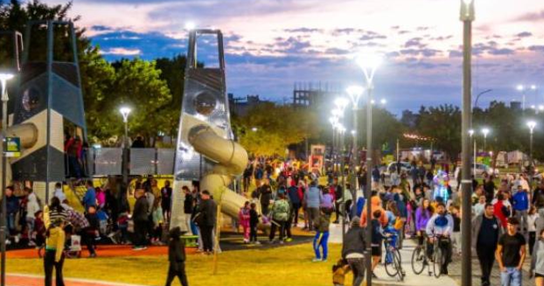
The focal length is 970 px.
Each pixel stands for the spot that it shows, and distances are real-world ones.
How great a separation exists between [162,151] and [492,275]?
1893 cm

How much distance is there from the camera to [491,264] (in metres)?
20.8

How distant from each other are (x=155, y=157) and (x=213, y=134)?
6938 millimetres

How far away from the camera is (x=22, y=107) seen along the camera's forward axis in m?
34.4

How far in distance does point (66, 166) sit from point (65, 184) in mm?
793

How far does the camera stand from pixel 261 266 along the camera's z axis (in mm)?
24921

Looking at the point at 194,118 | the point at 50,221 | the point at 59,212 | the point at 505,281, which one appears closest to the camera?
the point at 505,281

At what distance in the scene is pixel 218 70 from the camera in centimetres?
3393

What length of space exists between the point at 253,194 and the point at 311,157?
117 ft

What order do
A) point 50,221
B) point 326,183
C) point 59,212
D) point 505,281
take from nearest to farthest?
point 505,281
point 50,221
point 59,212
point 326,183

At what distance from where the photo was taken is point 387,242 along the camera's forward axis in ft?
73.9

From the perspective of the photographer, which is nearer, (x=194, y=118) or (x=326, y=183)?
(x=194, y=118)

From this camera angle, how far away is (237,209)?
108ft

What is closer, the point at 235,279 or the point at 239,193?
the point at 235,279

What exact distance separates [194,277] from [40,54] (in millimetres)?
37244

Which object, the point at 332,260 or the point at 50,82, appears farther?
the point at 50,82

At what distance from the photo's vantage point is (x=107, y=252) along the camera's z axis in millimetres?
28208

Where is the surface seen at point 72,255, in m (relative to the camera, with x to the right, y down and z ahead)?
(-5.46, 3.08, 26.65)

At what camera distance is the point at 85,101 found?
2530 inches

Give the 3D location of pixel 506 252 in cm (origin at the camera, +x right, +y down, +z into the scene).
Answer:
(411, 191, 1677)

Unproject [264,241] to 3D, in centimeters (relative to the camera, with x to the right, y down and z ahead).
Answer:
(-24, 325, 3182)

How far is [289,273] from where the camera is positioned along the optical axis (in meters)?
23.3

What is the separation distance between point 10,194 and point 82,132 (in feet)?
21.4
